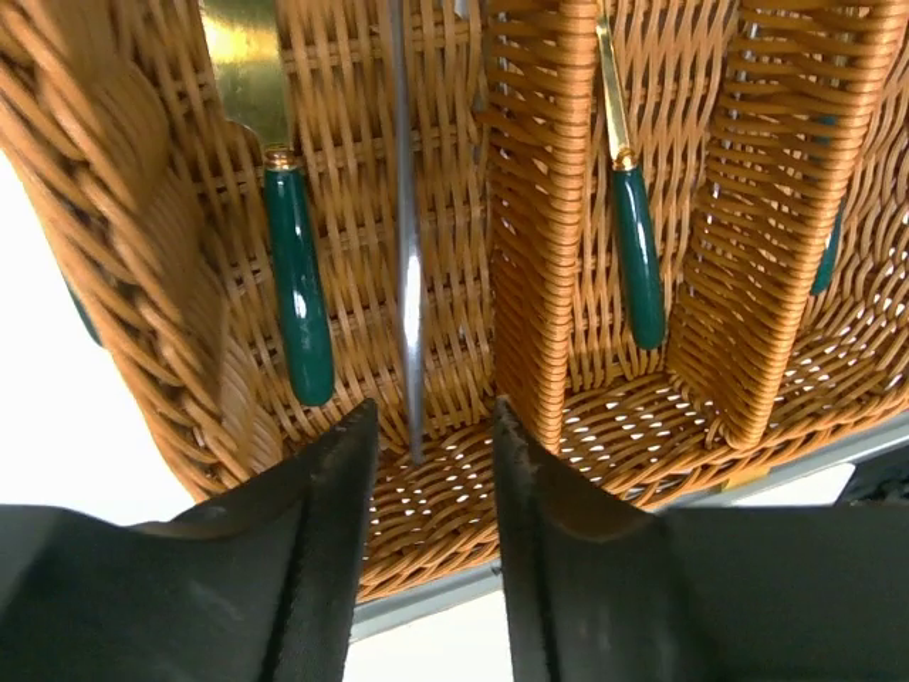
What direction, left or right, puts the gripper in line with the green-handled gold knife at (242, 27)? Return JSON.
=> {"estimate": "left"}
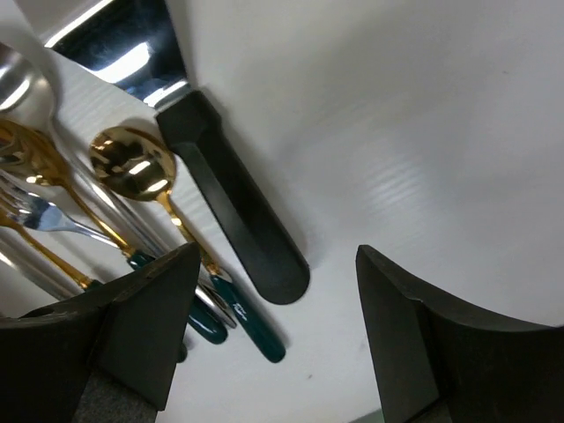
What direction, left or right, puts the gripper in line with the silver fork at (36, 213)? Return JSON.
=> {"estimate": "left"}
